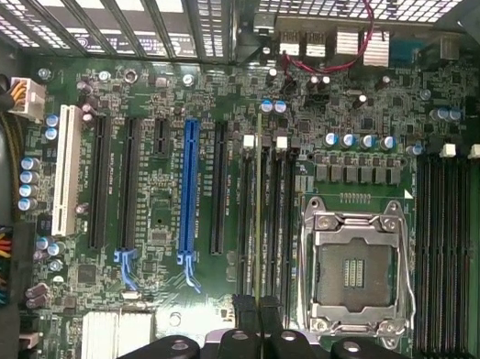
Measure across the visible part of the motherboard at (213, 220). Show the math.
Physical span ~ 31.0 cm
Opposite edges: (36, 222), (476, 218)
Span in pixels = sqrt((476 - 36)**2 + (222 - 218)**2) = 440 px
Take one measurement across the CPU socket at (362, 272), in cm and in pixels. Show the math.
Physical span ~ 7.8 cm
Opposite edges: (299, 270), (409, 275)
Span in pixels = sqrt((409 - 299)**2 + (275 - 270)**2) = 110 px
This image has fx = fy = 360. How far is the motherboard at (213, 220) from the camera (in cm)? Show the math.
Depth = focal length * physical span / span in pixels = 360 * 31.0 / 440 = 25.4 cm
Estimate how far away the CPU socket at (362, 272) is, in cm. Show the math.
Depth = focal length * physical span / span in pixels = 360 * 7.8 / 110 = 25.5 cm
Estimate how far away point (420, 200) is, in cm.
25.5
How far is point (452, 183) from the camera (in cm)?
25.5
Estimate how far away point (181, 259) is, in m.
0.239
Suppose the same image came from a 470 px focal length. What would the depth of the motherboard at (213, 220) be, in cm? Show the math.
Depth = focal length * physical span / span in pixels = 470 * 31.0 / 440 = 33.1 cm
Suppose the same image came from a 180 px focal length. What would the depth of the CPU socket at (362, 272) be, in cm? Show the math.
Depth = focal length * physical span / span in pixels = 180 * 7.8 / 110 = 12.8 cm
